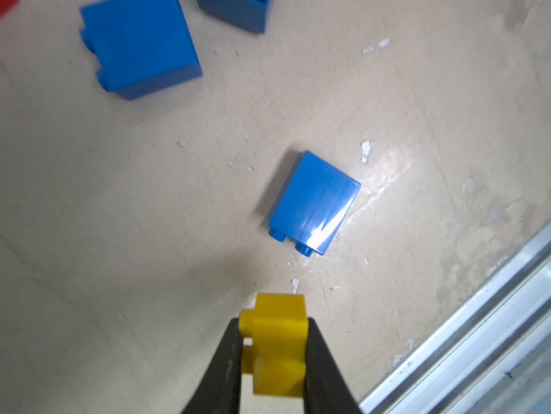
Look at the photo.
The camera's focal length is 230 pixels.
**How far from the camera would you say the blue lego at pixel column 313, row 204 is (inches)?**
4.4 in, roughly.

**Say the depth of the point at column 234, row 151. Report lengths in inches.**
Estimated at 4.7 in.

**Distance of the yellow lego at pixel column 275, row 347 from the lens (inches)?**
Approximately 3.2 in.

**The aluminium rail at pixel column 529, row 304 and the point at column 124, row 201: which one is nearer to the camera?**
Pretty sure it's the point at column 124, row 201.

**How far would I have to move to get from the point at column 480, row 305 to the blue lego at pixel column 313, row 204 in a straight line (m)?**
Around 0.130 m, point to point.

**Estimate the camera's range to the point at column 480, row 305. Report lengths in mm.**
It's roughly 147 mm from the lens.

